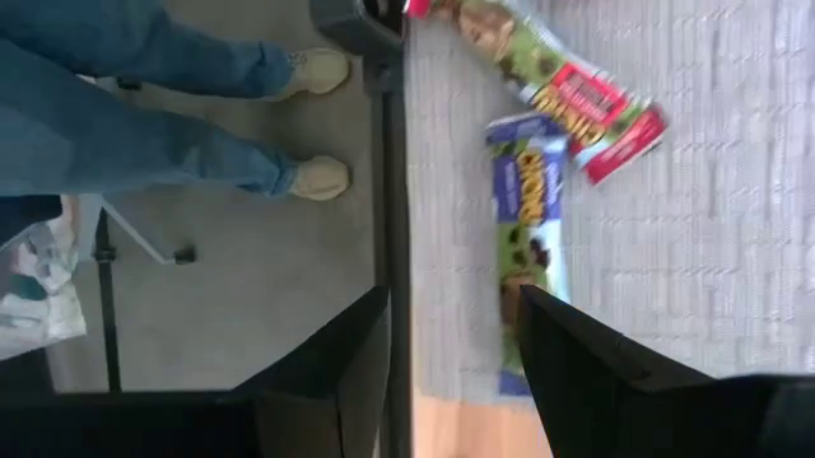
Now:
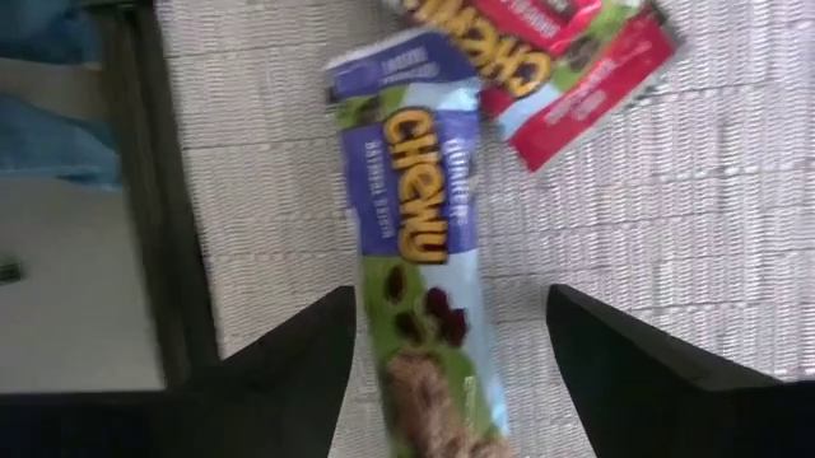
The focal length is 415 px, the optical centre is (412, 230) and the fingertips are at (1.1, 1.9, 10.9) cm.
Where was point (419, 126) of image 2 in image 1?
[534, 158]
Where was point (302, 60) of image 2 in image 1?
[474, 121]
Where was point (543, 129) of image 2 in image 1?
[600, 163]
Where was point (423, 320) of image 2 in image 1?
[528, 255]
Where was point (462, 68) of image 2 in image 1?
[558, 130]
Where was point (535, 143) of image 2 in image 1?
[596, 169]
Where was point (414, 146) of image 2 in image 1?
[530, 168]
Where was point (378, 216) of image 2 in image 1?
[509, 202]
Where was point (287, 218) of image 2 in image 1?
[457, 202]
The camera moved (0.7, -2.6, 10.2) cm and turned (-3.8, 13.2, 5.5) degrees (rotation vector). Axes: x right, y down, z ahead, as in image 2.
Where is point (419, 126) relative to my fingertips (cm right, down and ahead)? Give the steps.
Same point in image 1: (534, 158)
Lens distortion: small, but there's too little parallax to triangulate reliably
Depth by eye ≈ 9.1 cm
Right of the camera = (x - centre x) × depth / focal length = (419 - 412) × 9.1 / 415 = 0.2 cm
Down from the camera = (y - centre y) × depth / focal length = (126 - 230) × 9.1 / 415 = -2.3 cm
From the fingertips = (right, down, depth) - fingertips = (0.2, -2.3, 9.1) - (1.1, 1.9, 10.9) = (-0.9, -4.2, -1.8) cm
Between the fingers? no
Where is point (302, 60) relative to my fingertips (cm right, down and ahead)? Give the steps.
Same point in image 1: (474, 121)
Lens distortion: too large to triangulate
Depth by eye ≈ 11.0 cm
Right of the camera = (x - centre x) × depth / focal length = (302 - 412) × 11.0 / 415 = -2.9 cm
Down from the camera = (y - centre y) × depth / focal length = (60 - 230) × 11.0 / 415 = -4.5 cm
From the fingertips = (right, down, depth) - fingertips = (-2.9, -4.5, 11.0) - (1.1, 1.9, 10.9) = (-4.0, -6.4, 0.1) cm
Between the fingers? no
